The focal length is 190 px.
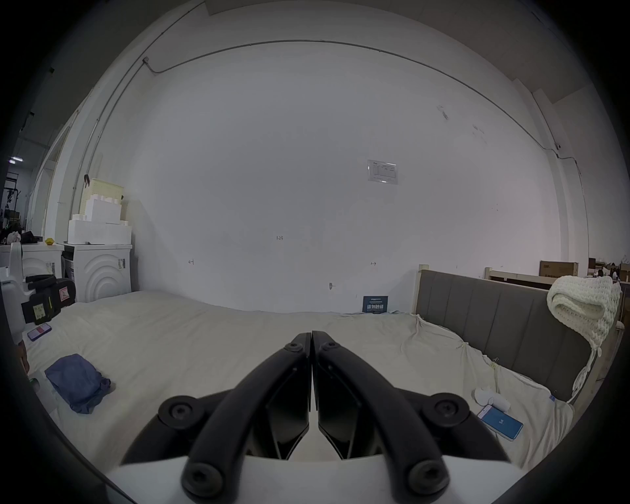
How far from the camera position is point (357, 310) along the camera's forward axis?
1177mm

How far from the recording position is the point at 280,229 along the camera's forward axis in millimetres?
1157

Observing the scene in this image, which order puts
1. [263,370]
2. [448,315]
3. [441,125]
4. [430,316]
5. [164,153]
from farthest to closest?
1. [441,125]
2. [164,153]
3. [430,316]
4. [448,315]
5. [263,370]

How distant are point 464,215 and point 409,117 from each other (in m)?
0.941

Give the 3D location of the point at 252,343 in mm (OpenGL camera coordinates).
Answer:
(-253, -365, -670)

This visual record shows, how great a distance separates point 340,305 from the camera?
46.21 inches

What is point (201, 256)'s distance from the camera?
113.9cm

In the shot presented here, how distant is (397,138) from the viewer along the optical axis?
46.11 inches

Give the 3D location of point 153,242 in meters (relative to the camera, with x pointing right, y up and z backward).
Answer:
(-1.300, 0.079, -1.124)

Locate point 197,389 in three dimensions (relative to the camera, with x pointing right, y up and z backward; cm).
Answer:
(-31.6, -36.8, -34.5)

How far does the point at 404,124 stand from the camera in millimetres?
1170

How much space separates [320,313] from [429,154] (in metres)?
1.460

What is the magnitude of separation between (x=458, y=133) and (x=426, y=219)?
1058 millimetres

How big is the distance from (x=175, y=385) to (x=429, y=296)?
1.229m

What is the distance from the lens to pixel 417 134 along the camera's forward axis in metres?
1.175

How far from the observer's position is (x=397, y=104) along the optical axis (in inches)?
45.89

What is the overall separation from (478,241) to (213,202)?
6.962 feet

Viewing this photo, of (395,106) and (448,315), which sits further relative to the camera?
(395,106)

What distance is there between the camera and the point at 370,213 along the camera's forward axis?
117.6 centimetres

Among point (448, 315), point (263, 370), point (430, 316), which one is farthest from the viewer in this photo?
point (430, 316)

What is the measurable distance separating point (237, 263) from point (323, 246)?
574 mm

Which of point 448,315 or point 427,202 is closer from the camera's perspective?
point 448,315

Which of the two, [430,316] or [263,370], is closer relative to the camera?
[263,370]
